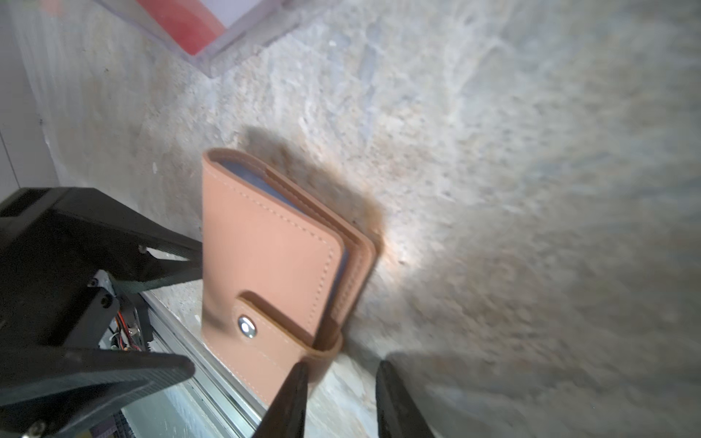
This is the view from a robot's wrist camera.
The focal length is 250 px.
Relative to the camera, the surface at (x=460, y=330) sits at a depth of 8 centimeters.
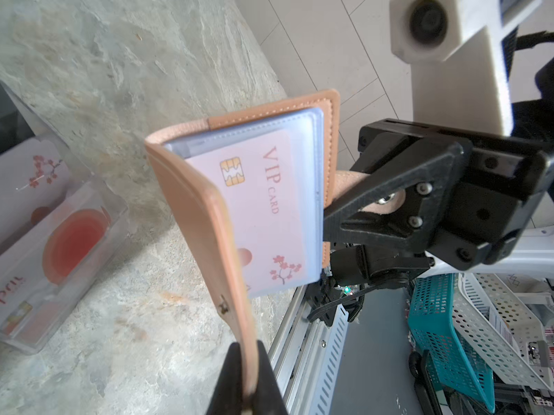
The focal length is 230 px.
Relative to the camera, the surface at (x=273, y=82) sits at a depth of 55 centimeters.
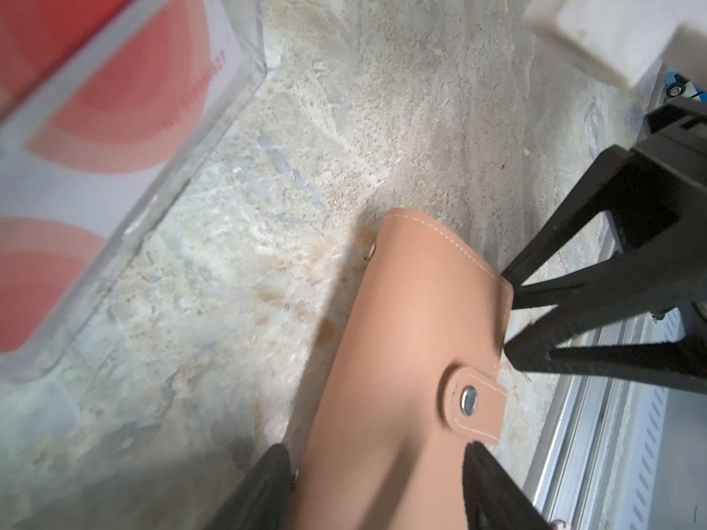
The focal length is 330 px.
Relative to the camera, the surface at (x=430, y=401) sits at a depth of 11 centimeters.
